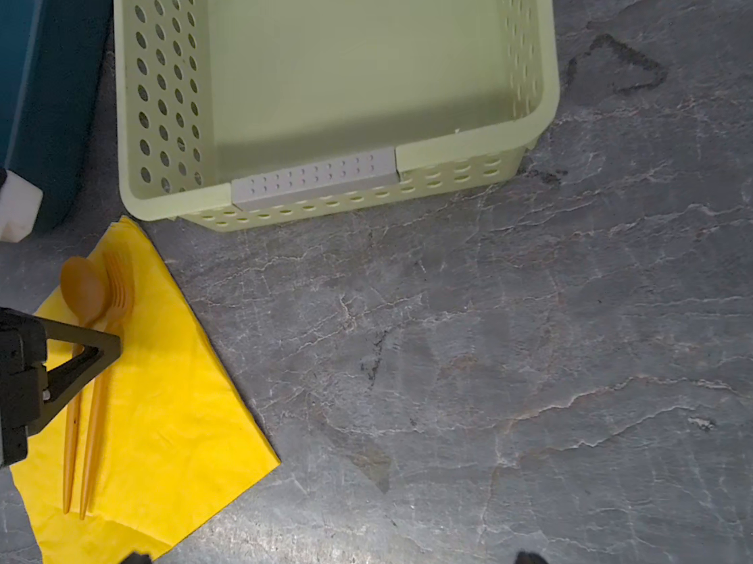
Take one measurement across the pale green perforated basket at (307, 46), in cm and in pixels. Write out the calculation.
Actual size ~ 21.4 cm
Edges: (117, 80), (557, 80)
Apparent size = 557 - 117 = 440 px
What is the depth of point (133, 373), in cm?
32.5
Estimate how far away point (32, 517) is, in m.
0.35
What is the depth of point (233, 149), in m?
0.31
